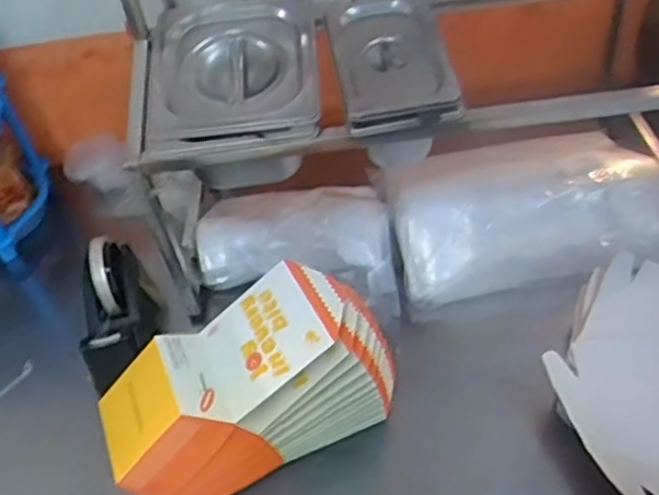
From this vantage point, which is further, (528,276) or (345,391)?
(528,276)

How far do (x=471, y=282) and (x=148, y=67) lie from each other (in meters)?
0.41

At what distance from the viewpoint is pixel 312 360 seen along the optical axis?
0.55m

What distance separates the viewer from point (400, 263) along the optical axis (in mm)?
746

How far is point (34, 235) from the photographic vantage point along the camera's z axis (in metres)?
0.92

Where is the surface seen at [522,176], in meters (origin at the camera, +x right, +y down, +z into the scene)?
(0.219, -0.081, 0.739)

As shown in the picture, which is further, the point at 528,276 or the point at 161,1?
the point at 161,1

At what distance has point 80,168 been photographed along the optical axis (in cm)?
98.0

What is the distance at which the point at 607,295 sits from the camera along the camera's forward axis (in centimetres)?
65.8

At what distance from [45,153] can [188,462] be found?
582 mm

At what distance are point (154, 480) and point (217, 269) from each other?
27.1 centimetres

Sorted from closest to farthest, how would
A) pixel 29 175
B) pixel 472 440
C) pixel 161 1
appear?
pixel 472 440 → pixel 161 1 → pixel 29 175

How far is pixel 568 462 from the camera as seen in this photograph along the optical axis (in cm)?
60.0

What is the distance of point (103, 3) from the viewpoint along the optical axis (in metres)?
0.86

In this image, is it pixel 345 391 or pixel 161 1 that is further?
pixel 161 1

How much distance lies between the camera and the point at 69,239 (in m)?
0.95

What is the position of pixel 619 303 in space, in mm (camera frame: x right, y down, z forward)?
(294, 56, 656)

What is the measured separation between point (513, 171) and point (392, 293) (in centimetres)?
19.3

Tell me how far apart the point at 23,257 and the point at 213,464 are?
0.49 m

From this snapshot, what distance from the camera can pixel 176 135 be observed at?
626 millimetres

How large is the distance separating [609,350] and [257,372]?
0.34 meters

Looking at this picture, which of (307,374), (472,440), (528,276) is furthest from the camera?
(528,276)

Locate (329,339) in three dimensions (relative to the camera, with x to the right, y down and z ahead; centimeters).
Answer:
(0.0, 7.6, 54.7)
